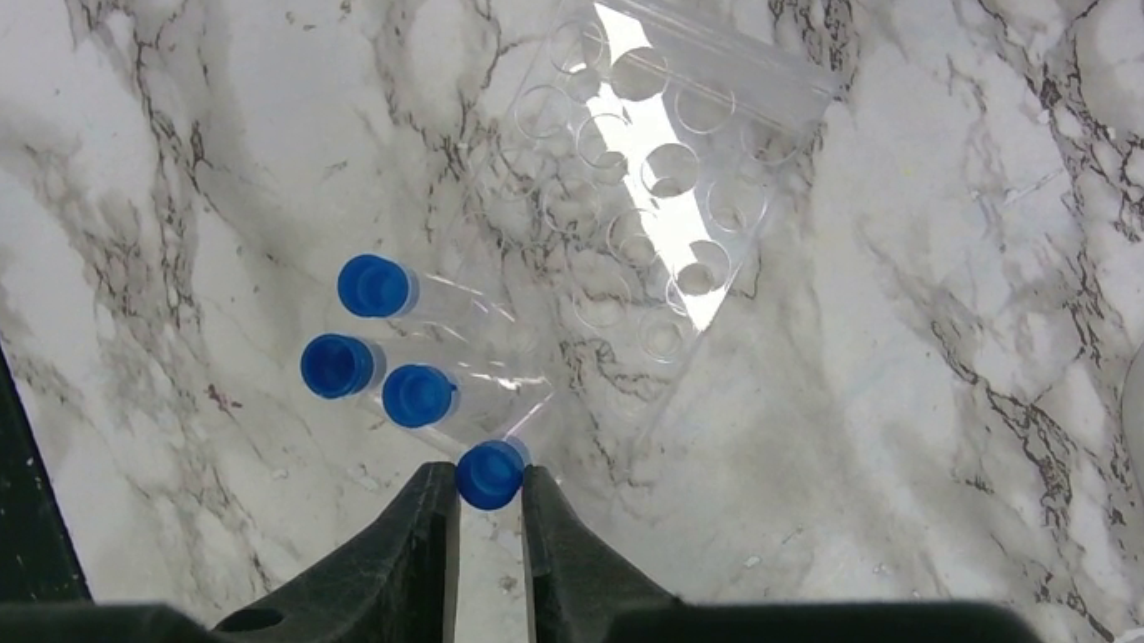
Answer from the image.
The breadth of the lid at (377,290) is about 1.4 centimeters.
